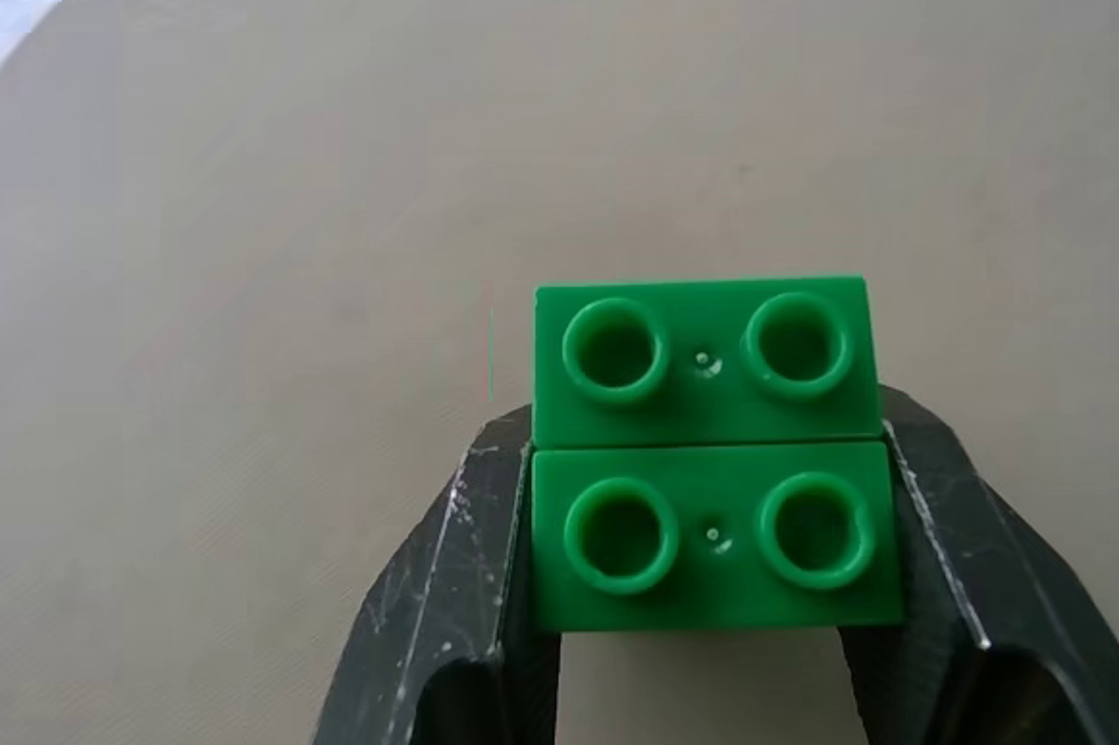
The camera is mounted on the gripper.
I'm curious how long the green cube at pixel 713,536 is.
Answer: Judging from the image, the green cube at pixel 713,536 is about 1.3 inches long.
In the real world, how wide is the green cube at pixel 713,536?
Answer: The span of the green cube at pixel 713,536 from edge to edge is 0.7 inches.
